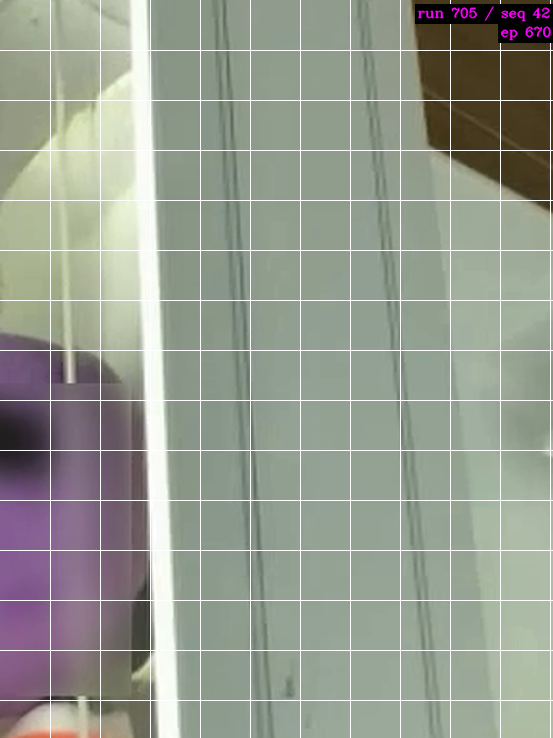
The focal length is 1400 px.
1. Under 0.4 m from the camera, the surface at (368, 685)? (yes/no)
yes
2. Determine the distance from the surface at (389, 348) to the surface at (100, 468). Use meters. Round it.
0.07 m
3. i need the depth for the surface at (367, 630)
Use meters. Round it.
0.27 m
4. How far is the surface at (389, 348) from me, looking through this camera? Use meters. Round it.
0.32 m
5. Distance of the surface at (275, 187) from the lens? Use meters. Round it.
0.31 m
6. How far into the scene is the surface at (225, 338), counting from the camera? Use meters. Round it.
0.28 m
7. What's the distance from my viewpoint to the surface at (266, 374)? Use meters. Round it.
0.28 m
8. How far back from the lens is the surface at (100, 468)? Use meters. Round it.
0.29 m
